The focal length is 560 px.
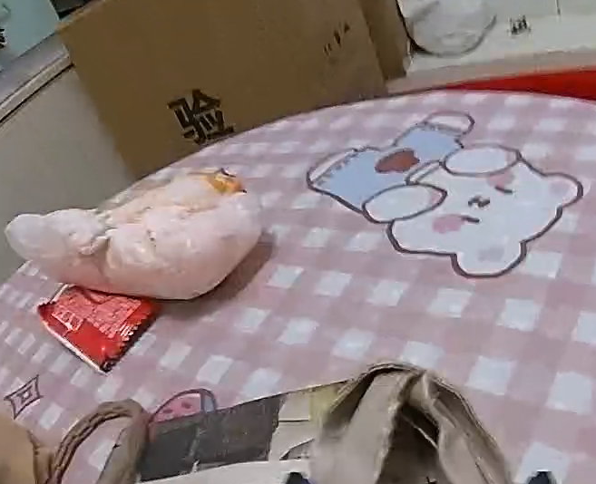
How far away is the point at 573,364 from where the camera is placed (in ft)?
0.447

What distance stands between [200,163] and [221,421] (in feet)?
0.736

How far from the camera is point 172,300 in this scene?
0.798 ft

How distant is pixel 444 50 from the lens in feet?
4.030

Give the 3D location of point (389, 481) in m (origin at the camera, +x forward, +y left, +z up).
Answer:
(0.114, -0.019, -0.053)

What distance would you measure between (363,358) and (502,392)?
0.047 metres

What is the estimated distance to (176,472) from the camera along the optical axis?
147 mm

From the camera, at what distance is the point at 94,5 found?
0.886 metres

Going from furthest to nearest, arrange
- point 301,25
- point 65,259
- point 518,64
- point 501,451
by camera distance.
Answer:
1. point 518,64
2. point 301,25
3. point 65,259
4. point 501,451

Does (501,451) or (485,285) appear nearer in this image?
(501,451)

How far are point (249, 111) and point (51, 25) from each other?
524 millimetres

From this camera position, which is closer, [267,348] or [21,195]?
[267,348]

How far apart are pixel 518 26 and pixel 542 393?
135.2 cm

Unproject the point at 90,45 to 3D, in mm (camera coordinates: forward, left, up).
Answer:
(935, 390, 367)

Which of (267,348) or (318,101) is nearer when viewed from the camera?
(267,348)

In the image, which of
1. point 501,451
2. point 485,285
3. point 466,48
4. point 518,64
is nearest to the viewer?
point 501,451

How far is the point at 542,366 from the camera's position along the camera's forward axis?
141mm

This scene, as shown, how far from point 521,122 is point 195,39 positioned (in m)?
0.743

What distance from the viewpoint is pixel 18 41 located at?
3.173 feet

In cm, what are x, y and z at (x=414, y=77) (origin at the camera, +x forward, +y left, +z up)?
(120.0, -24.3, 37.4)

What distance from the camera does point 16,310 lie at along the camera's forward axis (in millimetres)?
318

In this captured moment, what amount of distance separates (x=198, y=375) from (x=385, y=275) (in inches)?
3.01

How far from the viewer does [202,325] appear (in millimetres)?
219
